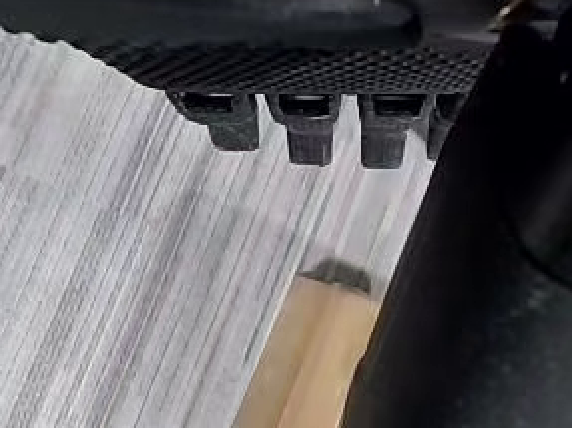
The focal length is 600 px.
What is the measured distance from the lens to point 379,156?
0.195 m

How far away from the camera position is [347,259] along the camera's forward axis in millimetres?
1207

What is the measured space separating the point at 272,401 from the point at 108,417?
239mm

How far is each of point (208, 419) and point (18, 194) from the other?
19.03 inches

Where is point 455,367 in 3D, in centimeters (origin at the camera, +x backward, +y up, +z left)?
(-7.5, -2.0, -2.2)

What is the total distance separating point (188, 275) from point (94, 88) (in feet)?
0.989

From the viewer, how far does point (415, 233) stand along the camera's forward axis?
3.18 inches

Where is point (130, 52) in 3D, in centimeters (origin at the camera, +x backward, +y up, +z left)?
(-9.7, 2.5, 2.4)

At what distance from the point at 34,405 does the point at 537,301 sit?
81.1cm

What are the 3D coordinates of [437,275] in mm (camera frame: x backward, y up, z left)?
(-75, -8, -19)

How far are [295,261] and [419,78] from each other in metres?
0.992

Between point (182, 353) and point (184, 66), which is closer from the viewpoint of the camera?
point (184, 66)

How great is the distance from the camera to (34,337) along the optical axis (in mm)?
754

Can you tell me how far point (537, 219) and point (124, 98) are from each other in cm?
75.3

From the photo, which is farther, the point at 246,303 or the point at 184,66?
the point at 246,303

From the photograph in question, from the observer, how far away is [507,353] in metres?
0.070

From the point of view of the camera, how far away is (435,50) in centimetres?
7.8

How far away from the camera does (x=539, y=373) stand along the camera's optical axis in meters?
0.069

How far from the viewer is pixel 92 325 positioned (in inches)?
31.71

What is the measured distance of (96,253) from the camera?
31.03 inches
